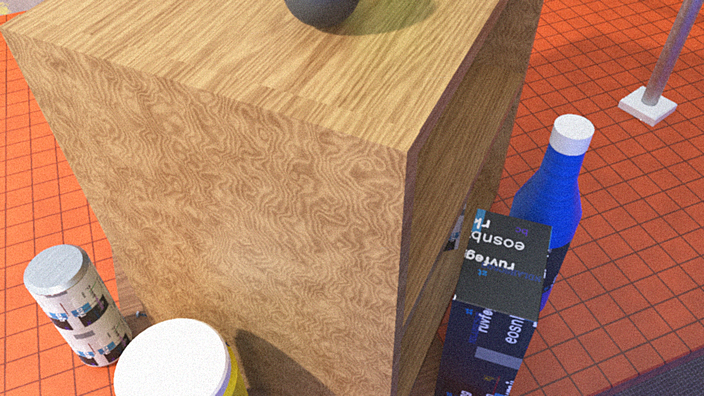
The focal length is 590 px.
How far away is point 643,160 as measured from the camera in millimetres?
761

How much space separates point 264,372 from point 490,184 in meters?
0.347

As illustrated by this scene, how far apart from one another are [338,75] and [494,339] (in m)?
0.258

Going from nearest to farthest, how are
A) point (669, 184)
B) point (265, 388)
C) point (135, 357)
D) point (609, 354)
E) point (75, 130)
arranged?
point (75, 130) → point (135, 357) → point (265, 388) → point (609, 354) → point (669, 184)

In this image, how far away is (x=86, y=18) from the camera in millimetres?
334

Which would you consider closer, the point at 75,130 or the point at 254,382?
the point at 75,130

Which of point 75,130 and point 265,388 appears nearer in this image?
point 75,130

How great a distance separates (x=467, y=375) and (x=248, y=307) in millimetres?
200

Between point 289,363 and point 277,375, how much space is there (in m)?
0.039

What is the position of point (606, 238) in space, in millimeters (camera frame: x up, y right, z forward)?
(-47, 292, 675)

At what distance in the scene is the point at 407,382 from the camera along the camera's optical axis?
0.545 m

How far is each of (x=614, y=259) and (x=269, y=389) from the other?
400mm

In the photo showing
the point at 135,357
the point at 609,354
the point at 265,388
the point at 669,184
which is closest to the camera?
the point at 135,357

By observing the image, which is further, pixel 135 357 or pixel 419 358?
pixel 419 358

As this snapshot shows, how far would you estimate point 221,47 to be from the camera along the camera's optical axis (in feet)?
1.021

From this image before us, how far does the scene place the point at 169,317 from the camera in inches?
20.71

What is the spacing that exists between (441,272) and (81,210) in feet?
1.446

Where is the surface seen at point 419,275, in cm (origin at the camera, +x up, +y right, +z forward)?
(-5.5, 4.8, 41.8)

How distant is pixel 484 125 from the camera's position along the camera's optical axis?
20.76 inches

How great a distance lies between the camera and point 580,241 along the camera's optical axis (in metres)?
0.673

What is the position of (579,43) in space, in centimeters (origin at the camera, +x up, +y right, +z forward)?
(24.9, 36.6, 94.7)

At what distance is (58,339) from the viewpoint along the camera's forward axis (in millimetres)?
600

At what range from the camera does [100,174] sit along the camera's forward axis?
0.396m
